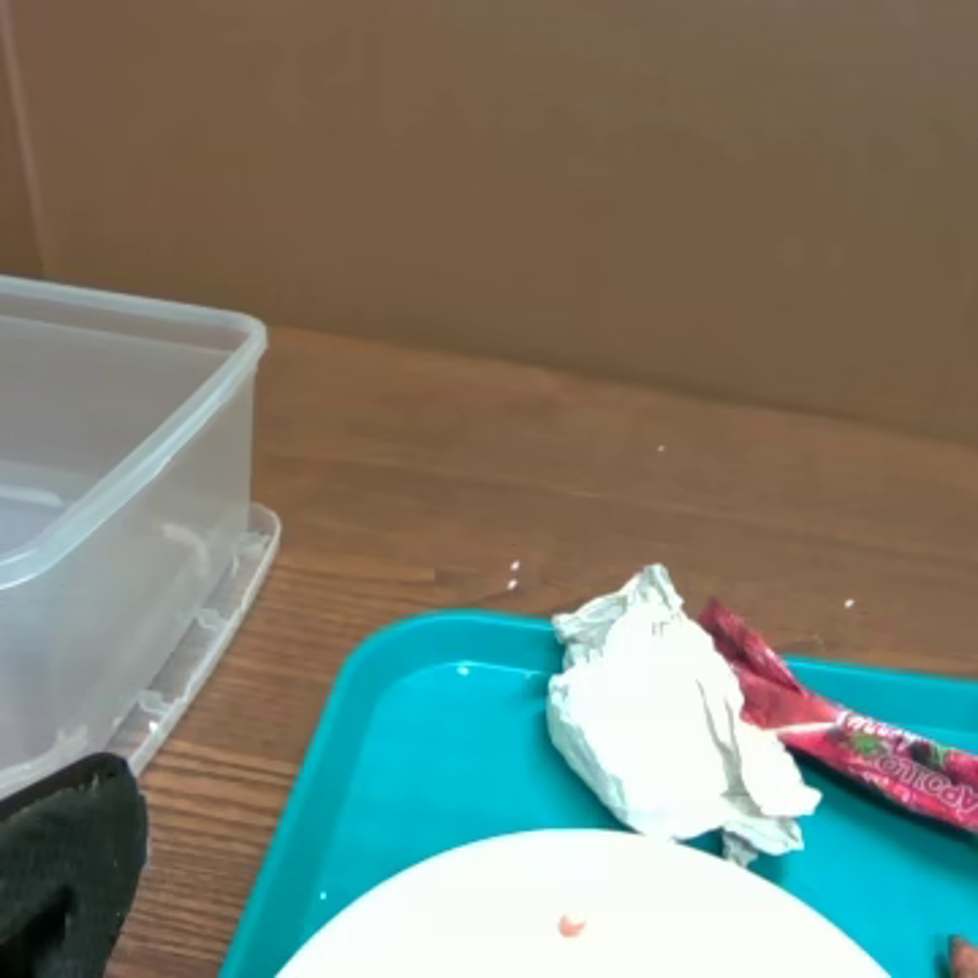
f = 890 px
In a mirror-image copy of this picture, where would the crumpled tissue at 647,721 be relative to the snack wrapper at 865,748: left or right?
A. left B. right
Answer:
B
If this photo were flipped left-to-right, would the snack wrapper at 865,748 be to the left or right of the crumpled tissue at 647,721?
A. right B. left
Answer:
B
